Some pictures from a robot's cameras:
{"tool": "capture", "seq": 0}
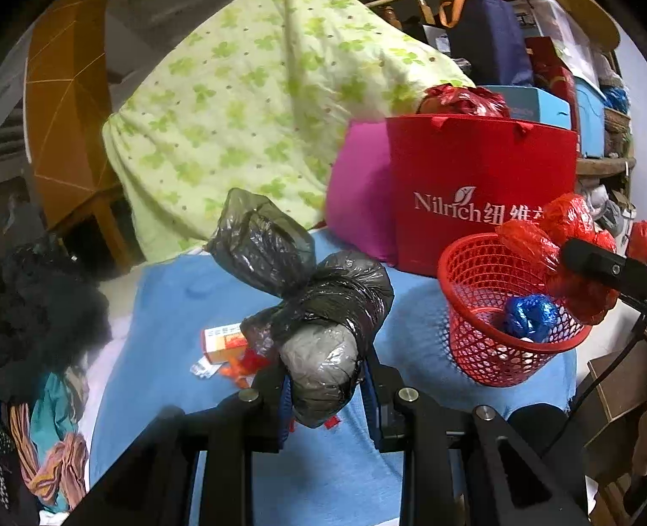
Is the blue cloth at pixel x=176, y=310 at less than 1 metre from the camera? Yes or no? yes
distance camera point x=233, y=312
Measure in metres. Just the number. 0.58
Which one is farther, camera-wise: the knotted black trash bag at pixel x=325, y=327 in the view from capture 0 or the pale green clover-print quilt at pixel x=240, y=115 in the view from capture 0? pale green clover-print quilt
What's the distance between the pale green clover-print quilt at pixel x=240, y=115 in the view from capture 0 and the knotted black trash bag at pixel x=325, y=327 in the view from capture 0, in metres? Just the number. 1.12
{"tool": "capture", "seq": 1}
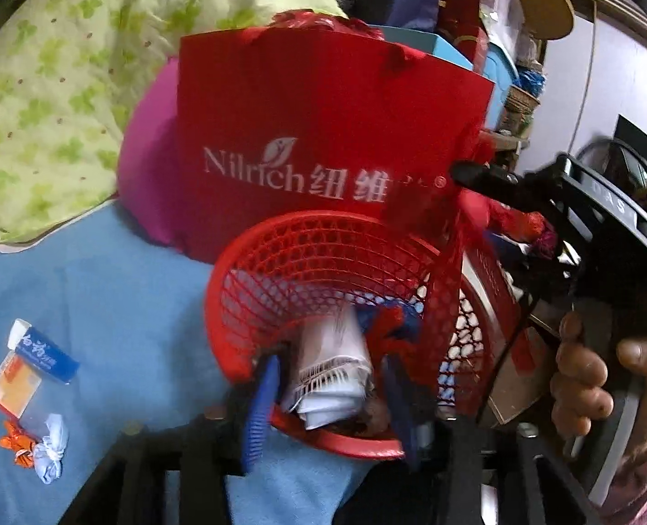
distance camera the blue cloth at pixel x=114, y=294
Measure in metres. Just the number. 0.33
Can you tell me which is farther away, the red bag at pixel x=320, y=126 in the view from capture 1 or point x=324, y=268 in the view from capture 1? point x=324, y=268 in the view from capture 1
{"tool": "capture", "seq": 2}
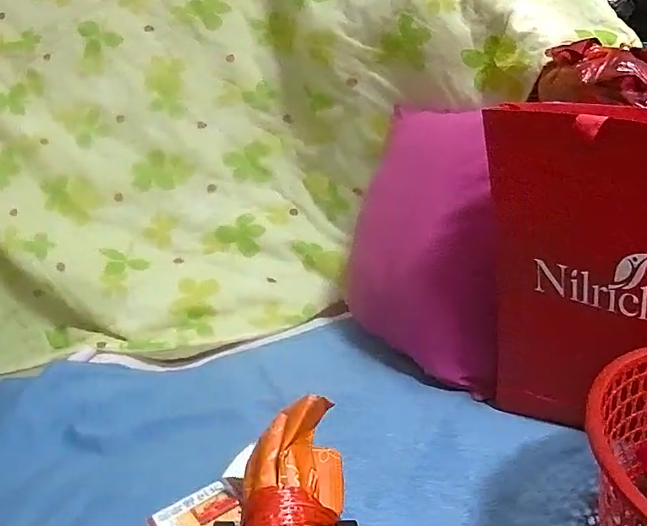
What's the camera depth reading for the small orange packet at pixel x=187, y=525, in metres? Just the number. 0.39
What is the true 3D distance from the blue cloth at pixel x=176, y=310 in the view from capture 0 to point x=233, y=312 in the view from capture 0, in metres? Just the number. 0.22
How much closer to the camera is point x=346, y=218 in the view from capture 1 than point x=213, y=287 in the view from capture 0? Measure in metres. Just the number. 0.45
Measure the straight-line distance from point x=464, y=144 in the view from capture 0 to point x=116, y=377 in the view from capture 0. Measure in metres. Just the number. 0.83
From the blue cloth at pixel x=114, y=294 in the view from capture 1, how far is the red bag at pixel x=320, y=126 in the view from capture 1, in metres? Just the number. 0.36
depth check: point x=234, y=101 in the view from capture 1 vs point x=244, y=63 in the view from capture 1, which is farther point x=234, y=101 in the view from capture 1
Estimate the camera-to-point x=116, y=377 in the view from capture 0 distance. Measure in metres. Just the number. 0.43
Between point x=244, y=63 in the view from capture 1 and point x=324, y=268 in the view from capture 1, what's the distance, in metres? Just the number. 0.20
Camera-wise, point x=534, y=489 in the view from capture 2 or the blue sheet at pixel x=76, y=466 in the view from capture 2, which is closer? point x=534, y=489 in the view from capture 2
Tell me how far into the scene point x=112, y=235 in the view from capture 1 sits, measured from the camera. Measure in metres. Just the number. 0.44
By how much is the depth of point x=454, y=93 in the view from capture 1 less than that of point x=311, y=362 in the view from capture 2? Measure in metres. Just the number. 0.59
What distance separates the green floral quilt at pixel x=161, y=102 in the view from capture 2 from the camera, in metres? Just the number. 1.07
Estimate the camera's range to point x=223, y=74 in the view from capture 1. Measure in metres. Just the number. 0.18
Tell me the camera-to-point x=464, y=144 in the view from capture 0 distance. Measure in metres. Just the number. 0.28
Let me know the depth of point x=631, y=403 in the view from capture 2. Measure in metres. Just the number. 0.37
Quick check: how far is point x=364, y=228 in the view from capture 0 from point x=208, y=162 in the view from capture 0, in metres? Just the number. 0.78
